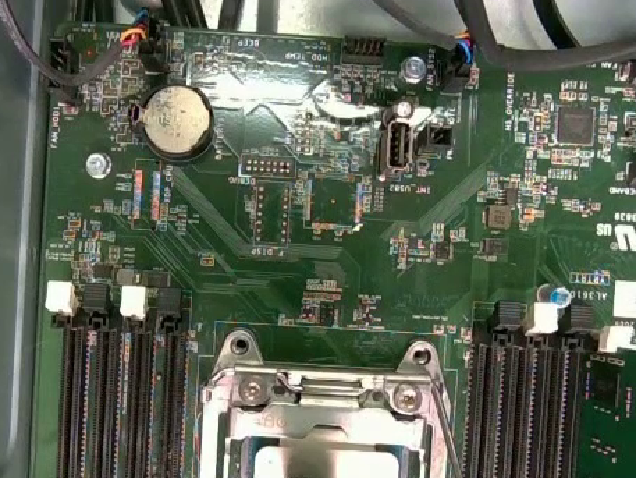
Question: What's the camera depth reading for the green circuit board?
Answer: Measured from the camera, the green circuit board is 169 mm away.

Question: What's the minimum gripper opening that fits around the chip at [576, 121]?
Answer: The physical width of the chip at [576, 121] comes out to 11 mm.

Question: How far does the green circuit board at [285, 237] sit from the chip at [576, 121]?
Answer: The direct distance between the chip at [576, 121] and the green circuit board at [285, 237] works out to 97 mm.

